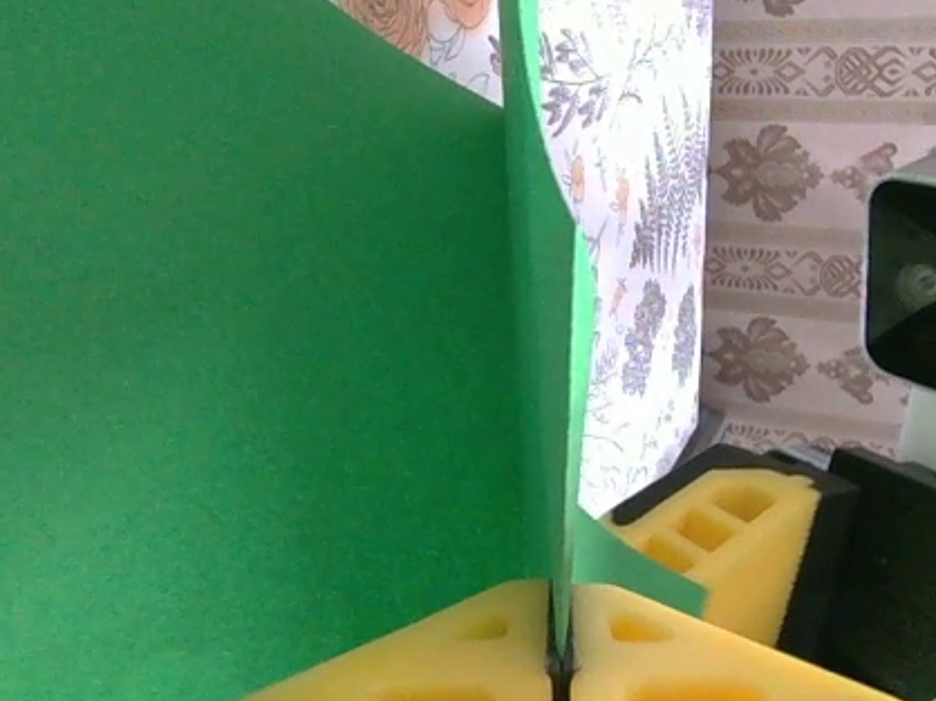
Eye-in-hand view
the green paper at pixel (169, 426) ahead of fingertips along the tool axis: 4.9 cm
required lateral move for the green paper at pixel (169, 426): left
